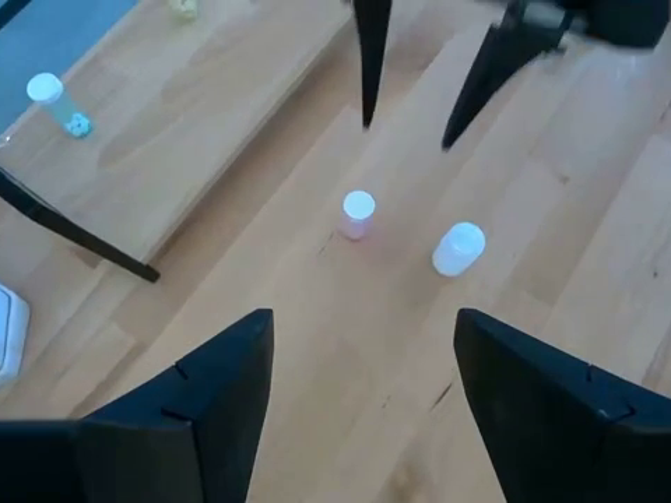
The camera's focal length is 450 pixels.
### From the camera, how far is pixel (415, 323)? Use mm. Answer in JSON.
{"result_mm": 418}

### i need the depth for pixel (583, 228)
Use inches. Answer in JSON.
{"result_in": 17.6}

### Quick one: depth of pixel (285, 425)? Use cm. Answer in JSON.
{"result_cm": 39.0}

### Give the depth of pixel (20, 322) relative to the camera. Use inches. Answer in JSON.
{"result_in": 15.7}

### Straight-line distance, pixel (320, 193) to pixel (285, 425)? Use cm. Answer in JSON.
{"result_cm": 22.2}

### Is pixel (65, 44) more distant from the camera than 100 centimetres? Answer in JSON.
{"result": true}

